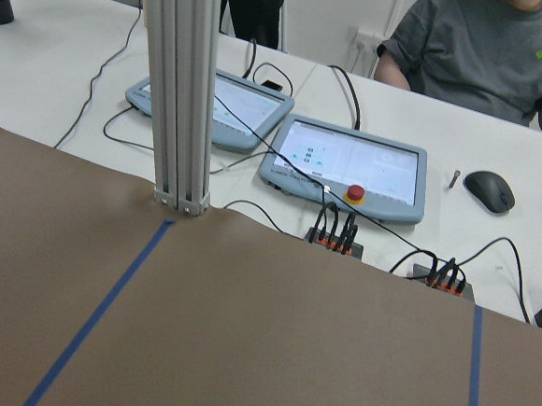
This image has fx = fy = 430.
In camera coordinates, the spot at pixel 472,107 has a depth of 46 inches.
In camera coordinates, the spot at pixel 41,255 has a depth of 20 inches.
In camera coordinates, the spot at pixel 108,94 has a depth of 36 inches.
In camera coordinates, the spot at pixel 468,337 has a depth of 20 inches.
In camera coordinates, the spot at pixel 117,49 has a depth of 41 inches.
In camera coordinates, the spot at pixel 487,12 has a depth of 45 inches.
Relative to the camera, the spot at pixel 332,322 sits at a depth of 19 inches.
